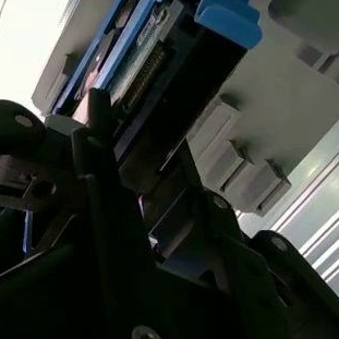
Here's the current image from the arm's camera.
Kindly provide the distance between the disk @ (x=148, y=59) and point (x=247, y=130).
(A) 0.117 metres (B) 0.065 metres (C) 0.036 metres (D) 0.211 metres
(D)
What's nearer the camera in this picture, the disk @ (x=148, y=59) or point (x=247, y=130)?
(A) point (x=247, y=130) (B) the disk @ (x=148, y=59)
(B)
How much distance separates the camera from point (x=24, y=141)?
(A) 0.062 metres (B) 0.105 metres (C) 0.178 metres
(B)
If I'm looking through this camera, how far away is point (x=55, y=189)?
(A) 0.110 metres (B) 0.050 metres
(A)
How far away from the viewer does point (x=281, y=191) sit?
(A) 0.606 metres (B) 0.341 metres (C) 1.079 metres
(B)
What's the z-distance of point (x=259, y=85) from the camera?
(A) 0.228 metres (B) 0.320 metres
(B)
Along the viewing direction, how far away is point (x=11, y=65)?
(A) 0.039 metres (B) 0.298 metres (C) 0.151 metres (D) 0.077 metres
(B)
